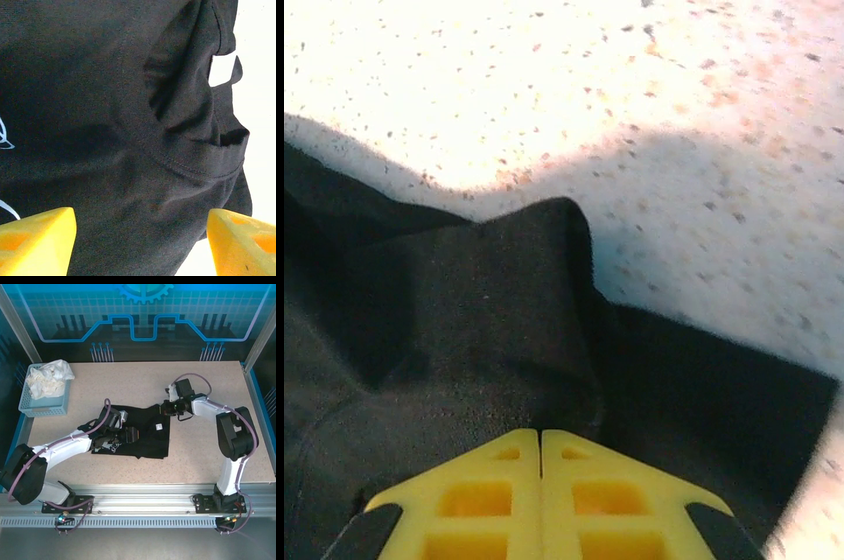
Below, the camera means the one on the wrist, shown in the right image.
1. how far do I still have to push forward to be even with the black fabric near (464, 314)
5.1 centimeters.
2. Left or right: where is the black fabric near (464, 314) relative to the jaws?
Left.
